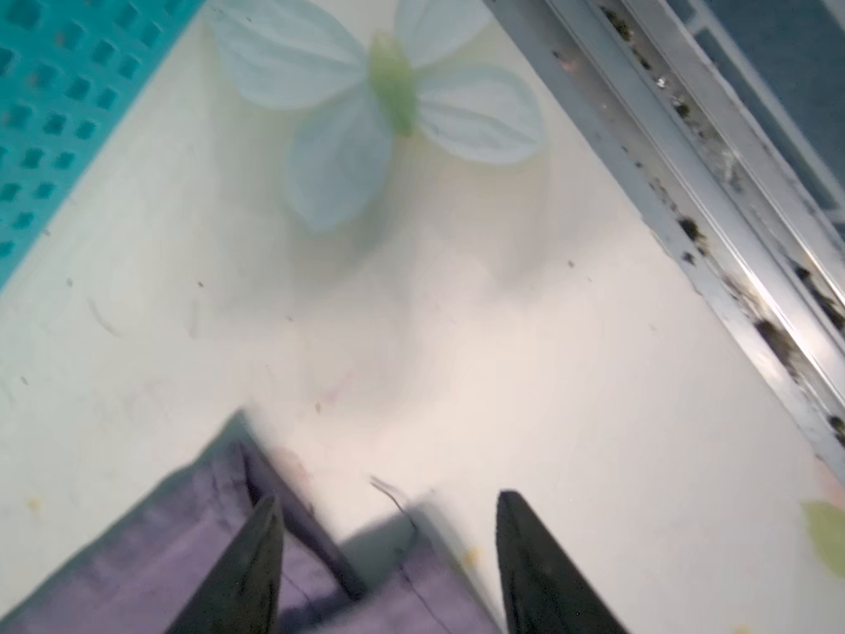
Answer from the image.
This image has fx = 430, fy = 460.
The three-part move needed to put the fingertips on the side rail near (687, 172) is 120 mm right, 44 mm up and 102 mm forward.
